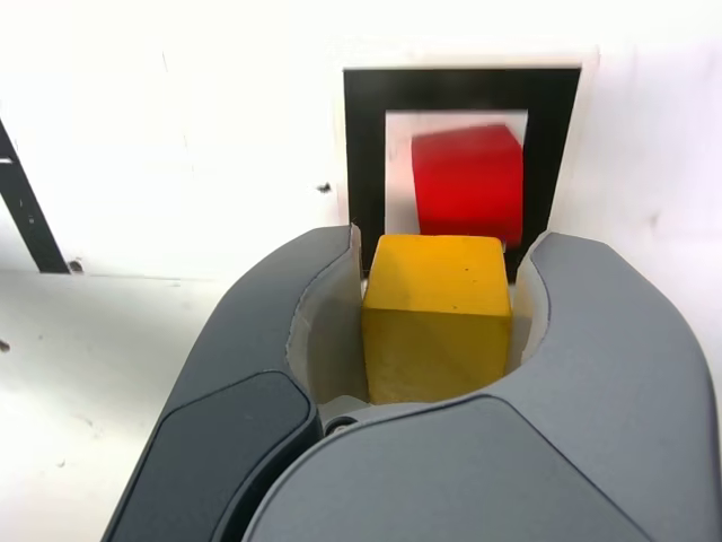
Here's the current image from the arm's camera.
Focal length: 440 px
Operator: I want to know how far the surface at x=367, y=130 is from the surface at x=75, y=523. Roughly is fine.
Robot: 47 cm.
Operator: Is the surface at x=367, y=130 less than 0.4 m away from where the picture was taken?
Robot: Yes.
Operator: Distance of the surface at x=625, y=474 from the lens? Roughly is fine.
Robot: 5 cm.
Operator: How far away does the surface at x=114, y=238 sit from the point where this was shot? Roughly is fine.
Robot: 24 cm.
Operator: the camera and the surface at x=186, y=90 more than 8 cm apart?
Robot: Yes.
